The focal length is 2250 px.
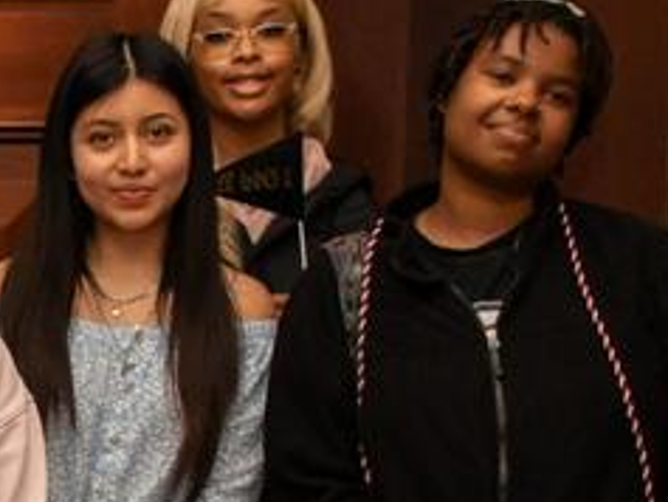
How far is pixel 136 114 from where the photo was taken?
255 centimetres

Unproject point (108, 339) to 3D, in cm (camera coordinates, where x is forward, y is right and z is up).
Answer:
(254, -25, -10)

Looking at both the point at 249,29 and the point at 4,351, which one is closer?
the point at 4,351

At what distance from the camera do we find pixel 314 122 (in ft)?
10.8

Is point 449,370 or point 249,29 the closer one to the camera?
point 449,370

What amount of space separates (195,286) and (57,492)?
28 centimetres

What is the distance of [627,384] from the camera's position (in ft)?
8.48

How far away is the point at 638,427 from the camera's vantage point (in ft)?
8.47

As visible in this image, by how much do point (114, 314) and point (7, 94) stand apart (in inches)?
54.0

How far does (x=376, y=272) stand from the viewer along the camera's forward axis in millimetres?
2640

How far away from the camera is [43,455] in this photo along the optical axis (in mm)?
2438

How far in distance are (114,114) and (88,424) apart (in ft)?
1.15

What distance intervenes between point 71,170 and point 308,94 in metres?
0.75

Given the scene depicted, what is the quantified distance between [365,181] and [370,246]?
531 mm

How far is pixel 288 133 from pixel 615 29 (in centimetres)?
72

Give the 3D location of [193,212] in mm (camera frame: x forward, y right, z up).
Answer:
(2604, -161, 44)

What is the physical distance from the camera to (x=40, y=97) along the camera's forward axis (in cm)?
388

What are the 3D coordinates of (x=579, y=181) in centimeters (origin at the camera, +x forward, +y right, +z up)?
(375, 37, 11)

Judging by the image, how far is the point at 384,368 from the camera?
8.43ft

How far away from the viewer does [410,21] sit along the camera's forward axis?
13.1ft
